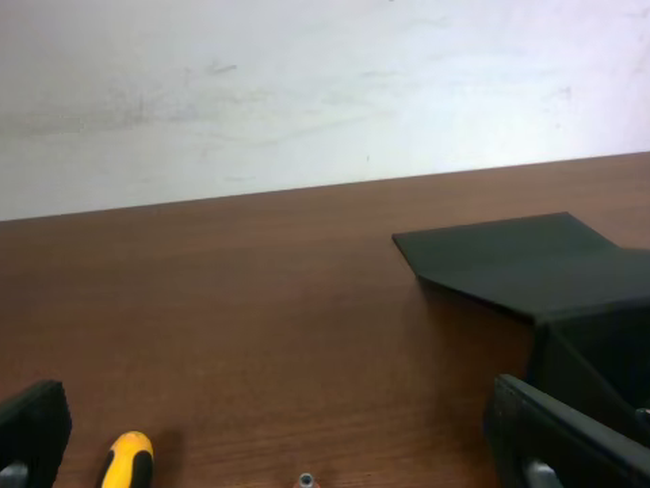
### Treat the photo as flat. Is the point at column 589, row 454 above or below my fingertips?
Below.

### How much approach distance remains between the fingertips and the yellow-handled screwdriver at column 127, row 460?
Around 9.3 centimeters.

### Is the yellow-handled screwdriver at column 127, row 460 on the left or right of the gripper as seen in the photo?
Left.

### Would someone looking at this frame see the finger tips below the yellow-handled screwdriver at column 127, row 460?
No.

